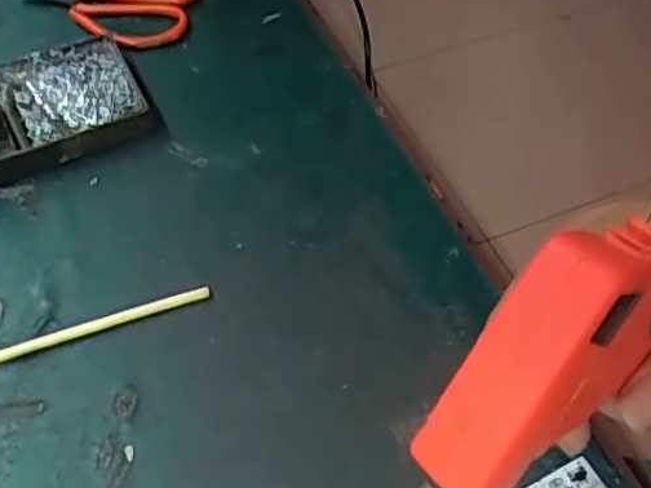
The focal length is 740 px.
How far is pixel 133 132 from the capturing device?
0.42 meters

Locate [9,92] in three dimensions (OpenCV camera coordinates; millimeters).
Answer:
(-182, -88, 433)

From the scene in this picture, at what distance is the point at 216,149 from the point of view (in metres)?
0.42

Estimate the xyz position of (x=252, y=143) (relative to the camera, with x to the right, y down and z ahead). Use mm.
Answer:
(-41, -57, 420)

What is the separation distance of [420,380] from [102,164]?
0.691 feet

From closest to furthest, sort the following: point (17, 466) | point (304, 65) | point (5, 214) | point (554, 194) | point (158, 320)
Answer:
point (17, 466) → point (158, 320) → point (5, 214) → point (304, 65) → point (554, 194)

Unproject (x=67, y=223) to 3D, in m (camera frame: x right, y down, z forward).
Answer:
(-0.134, -0.010, 0.388)

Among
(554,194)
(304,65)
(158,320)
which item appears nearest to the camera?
(158,320)

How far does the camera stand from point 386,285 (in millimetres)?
362

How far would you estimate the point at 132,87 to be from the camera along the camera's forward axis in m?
0.43

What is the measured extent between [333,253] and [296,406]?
0.08 meters

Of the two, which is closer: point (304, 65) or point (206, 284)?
point (206, 284)

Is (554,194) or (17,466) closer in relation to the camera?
(17,466)

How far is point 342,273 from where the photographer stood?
0.37 meters

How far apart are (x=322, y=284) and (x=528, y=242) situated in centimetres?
103.8

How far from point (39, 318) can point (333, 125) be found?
189 millimetres

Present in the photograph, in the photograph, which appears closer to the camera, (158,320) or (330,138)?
(158,320)

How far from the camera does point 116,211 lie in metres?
0.39

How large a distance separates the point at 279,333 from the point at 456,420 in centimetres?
14.8

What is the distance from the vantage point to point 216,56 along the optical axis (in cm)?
46.5

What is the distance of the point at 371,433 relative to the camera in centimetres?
32.0

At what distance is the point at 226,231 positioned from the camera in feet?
1.27

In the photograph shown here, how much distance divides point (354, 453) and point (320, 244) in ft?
0.36
